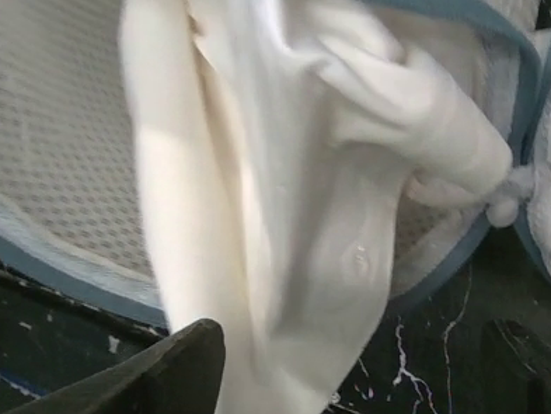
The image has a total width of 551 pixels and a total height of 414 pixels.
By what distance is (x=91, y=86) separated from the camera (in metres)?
0.194

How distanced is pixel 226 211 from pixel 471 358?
0.124 meters

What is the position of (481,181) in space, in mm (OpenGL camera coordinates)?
(39, 5, -112)

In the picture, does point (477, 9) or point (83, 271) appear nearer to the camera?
point (477, 9)

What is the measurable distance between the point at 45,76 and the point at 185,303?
76 mm

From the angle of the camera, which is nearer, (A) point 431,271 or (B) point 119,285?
(A) point 431,271

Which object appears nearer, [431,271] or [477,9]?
[477,9]

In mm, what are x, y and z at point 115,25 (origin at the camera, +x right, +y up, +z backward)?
(-48, 55, -203)

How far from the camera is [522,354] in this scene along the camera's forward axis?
0.105 metres

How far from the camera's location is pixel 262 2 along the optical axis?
0.316 ft

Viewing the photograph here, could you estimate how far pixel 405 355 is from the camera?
0.243 metres

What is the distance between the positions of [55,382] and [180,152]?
0.922 ft

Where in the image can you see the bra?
[253,199]

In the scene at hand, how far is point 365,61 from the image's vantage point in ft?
0.321

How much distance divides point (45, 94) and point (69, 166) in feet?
0.066

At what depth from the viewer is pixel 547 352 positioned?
10.6 centimetres

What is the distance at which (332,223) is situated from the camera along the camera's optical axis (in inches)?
4.92

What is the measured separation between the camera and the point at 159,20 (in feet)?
0.585
